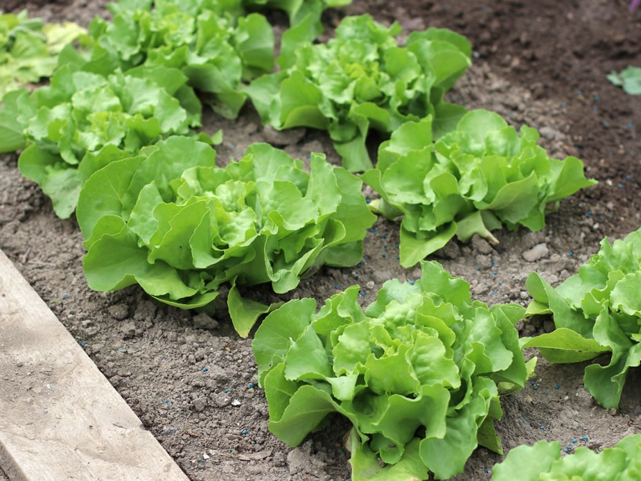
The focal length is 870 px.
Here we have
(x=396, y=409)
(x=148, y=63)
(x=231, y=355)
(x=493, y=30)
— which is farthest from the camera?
(x=493, y=30)

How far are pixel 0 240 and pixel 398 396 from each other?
6.43 feet

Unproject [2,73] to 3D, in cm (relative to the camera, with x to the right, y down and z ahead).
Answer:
(-159, -83, 436)

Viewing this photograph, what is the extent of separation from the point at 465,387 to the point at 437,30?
2.03 meters

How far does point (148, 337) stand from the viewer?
3.17 m

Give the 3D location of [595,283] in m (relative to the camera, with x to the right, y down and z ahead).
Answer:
(0.95, 0.15, 3.00)

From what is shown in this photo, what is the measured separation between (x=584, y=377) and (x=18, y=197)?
2436 mm

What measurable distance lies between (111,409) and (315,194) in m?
1.05

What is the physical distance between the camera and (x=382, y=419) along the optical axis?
253 cm

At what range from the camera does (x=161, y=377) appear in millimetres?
3017

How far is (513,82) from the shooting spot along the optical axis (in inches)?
176

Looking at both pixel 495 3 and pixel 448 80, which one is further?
pixel 495 3

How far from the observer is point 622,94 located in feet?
14.5

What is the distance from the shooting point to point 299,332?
9.22 ft

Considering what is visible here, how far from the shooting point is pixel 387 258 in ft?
11.4

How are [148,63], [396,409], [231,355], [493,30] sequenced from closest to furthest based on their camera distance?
[396,409] → [231,355] → [148,63] → [493,30]

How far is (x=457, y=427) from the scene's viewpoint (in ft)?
8.50

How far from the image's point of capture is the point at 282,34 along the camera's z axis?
15.0 ft

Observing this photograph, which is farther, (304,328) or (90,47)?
(90,47)

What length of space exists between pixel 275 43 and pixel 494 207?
1733 mm

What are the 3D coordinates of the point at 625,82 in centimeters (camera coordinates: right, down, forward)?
(157, -81, 447)

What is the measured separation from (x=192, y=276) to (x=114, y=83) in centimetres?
108

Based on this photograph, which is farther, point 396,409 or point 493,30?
point 493,30
